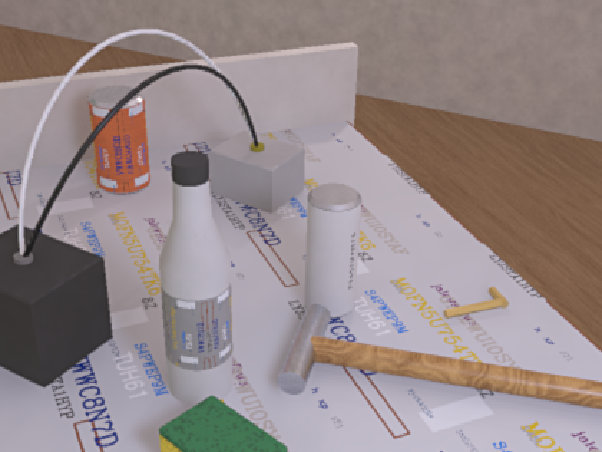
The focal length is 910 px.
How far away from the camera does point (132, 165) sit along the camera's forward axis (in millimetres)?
1130

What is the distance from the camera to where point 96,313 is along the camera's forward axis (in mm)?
863

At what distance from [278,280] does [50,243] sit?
0.250 m

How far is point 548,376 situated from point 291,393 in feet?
0.776

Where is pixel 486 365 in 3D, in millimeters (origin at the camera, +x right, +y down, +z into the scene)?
(173, 129, 832)

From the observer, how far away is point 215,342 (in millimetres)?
786

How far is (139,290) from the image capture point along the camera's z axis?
0.970 meters

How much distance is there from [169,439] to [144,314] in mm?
231

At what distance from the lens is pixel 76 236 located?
106.2 centimetres

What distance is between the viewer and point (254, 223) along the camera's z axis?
3.599ft

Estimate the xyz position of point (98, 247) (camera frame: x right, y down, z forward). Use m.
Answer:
(-0.231, 0.025, 1.042)

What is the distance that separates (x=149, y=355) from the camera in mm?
876

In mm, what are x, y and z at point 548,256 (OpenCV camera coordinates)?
(658, 80, 2385)

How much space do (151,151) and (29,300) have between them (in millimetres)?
503

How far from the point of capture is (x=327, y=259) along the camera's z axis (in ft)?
2.925

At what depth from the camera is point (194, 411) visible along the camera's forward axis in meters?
0.749

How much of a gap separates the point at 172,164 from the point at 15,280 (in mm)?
203
